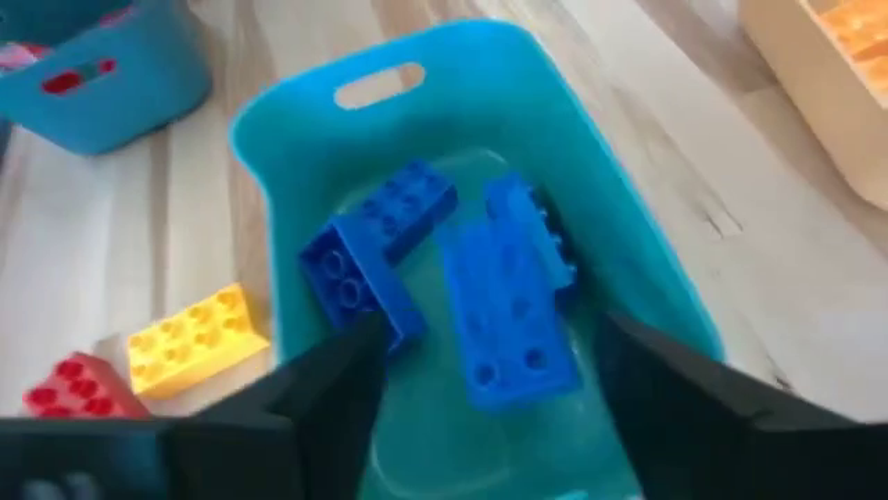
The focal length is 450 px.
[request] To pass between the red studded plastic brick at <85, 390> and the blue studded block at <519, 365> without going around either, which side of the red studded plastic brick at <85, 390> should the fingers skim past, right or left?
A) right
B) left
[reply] A) right
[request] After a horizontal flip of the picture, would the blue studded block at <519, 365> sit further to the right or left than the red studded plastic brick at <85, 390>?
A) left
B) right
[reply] A) left
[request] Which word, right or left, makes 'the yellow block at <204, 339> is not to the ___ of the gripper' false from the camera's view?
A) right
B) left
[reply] B) left
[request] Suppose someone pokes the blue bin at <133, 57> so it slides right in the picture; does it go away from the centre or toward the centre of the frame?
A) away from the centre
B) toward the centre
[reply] B) toward the centre
